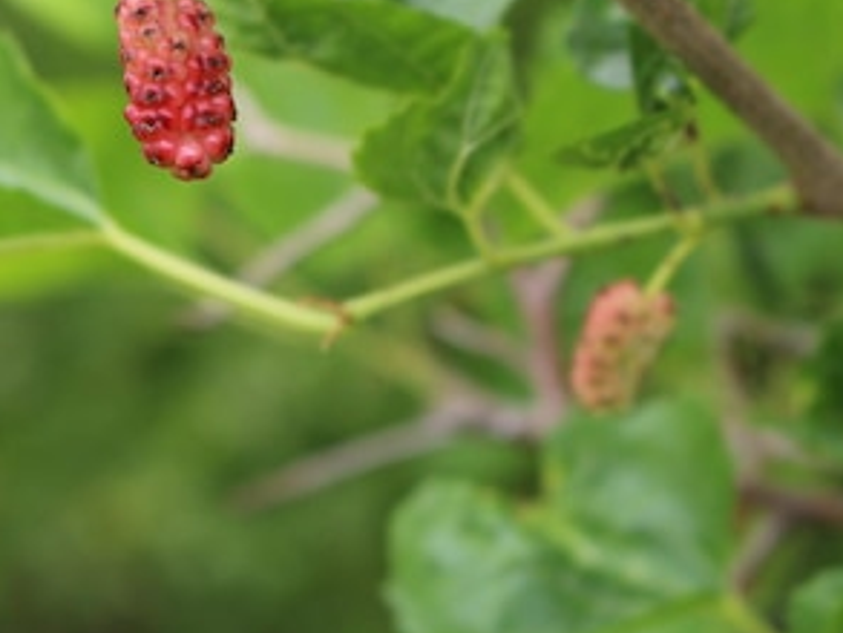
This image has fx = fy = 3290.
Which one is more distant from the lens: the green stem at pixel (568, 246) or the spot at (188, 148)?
the green stem at pixel (568, 246)

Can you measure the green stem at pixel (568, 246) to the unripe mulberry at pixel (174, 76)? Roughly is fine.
Roughly 74 mm.

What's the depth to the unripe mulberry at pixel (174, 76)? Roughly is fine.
Estimated at 293 mm.

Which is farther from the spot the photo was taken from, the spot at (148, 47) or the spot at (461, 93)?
The spot at (461, 93) is farther.

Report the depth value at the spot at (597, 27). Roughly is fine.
The camera is 362 mm from the spot at (597, 27).

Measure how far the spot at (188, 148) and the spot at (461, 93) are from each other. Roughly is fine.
Around 59 mm.

